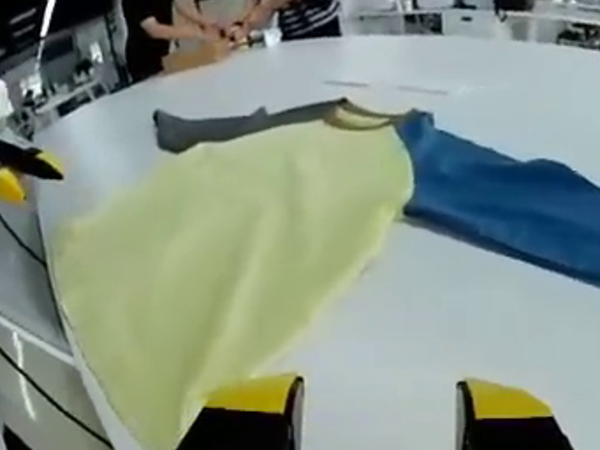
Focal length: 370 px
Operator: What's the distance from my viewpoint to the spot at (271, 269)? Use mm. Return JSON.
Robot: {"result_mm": 256}
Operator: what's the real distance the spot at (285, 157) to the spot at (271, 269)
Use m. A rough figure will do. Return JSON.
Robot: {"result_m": 0.18}
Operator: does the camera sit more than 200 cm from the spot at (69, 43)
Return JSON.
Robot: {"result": true}
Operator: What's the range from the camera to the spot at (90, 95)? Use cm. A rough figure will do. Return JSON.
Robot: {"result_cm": 469}
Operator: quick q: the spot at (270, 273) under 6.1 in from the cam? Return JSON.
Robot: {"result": false}
